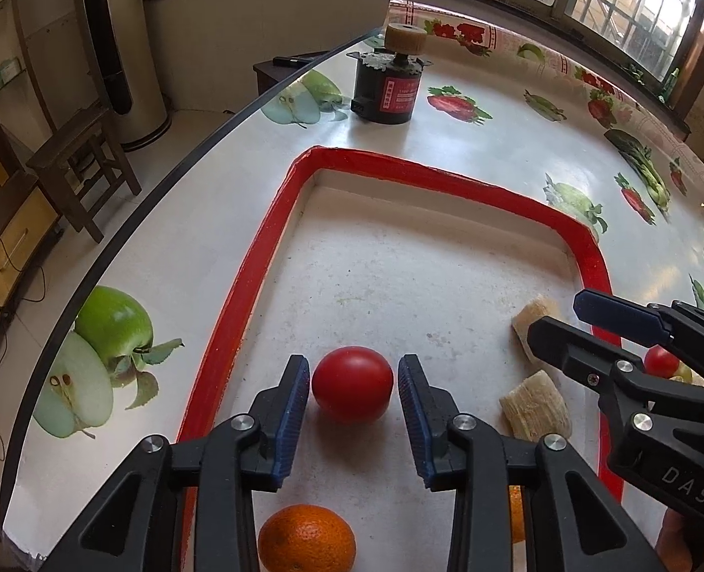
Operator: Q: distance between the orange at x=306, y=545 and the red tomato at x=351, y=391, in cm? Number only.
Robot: 6.0
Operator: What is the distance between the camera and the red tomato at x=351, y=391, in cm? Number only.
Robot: 10.8
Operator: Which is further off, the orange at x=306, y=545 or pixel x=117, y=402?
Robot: pixel x=117, y=402
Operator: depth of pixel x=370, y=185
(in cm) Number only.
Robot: 19.0
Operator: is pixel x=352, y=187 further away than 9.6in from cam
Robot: No
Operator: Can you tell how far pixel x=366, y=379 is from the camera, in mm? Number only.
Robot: 110
